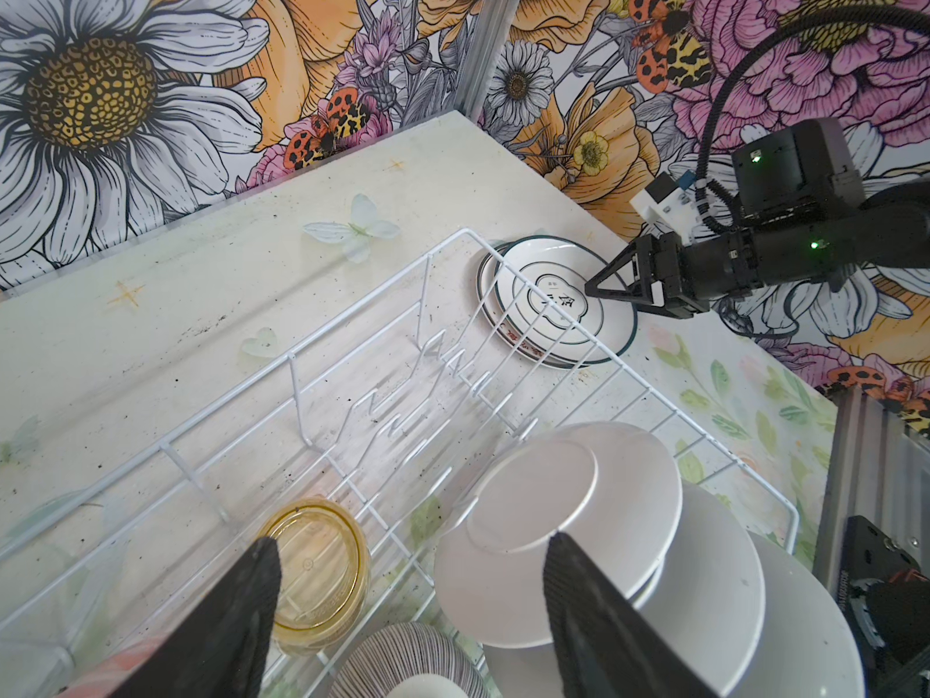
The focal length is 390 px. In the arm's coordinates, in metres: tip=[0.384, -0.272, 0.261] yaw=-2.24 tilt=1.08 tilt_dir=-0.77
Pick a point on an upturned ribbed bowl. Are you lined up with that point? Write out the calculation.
Upturned ribbed bowl: pixel (408, 659)
Where the gripper would land, going straight down: (360, 598)
Gap right in the picture ≈ 0.033 m
Gap up in the picture ≈ -0.026 m
Picture right, in the arm's axes = (cos(yaw), sin(yaw)) = (cos(-2.24), sin(-2.24)) = (-0.620, -0.784)
Picture up, in the arm's axes = (-sin(yaw), cos(yaw)) = (0.784, -0.620)
Move = gap right * picture right + gap up * picture up = 0.033 * (-0.620, -0.784) + (-0.026) * (0.784, -0.620) = (-0.041, -0.010) m
Target = tip + move = (0.384, -0.272) + (-0.041, -0.010) = (0.343, -0.282) m
Length of the move = sqrt((-0.041)^2 + (-0.010)^2) = 0.042 m
Lined up (within 0.02 m)? 0.042 >= 0.02, so no
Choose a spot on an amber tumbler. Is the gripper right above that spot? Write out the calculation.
Amber tumbler: pixel (319, 574)
Where the gripper would land, going straight down: (360, 598)
Gap right in the picture ≈ -0.023 m
Gap up in the picture ≈ 0.019 m
Picture right, in the arm's axes = (cos(yaw), sin(yaw)) = (cos(-2.24), sin(-2.24)) = (-0.620, -0.784)
Picture up, in the arm's axes = (-sin(yaw), cos(yaw)) = (0.784, -0.620)
Move = gap right * picture right + gap up * picture up = -0.023 * (-0.620, -0.784) + 0.019 * (0.784, -0.620) = (0.029, 0.006) m
Target = tip + move = (0.384, -0.272) + (0.029, 0.006) = (0.413, -0.266) m
Length of the move = sqrt(0.029^2 + 0.006^2) = 0.030 m
Lined up (within 0.02 m)? 0.030 >= 0.02, so no
